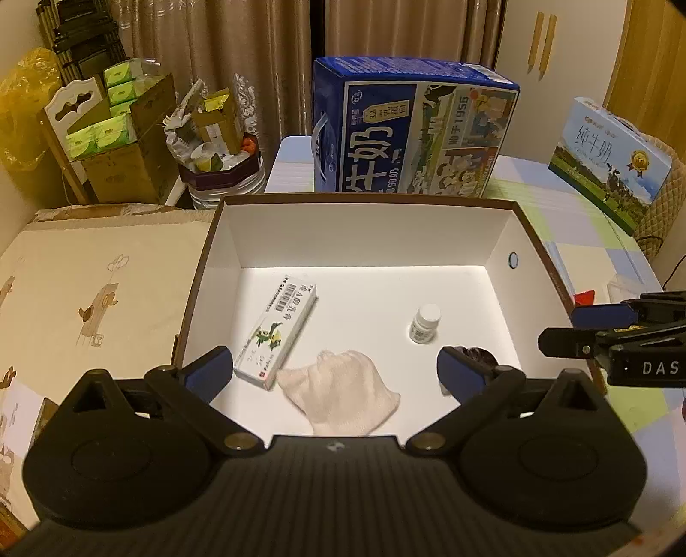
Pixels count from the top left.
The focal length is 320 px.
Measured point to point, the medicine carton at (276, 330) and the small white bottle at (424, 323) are 15 centimeters apart.
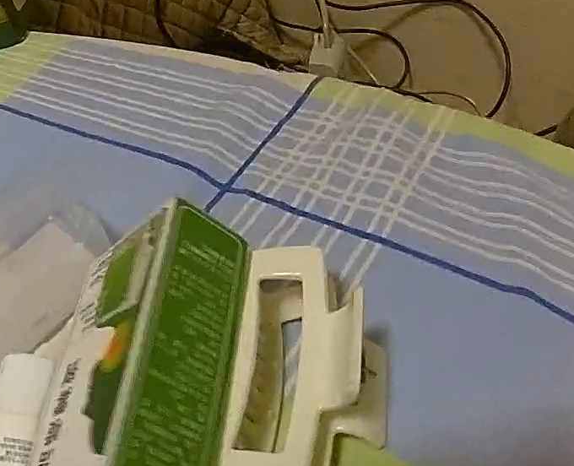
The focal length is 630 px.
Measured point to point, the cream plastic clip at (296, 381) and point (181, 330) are 4 centimeters apart.
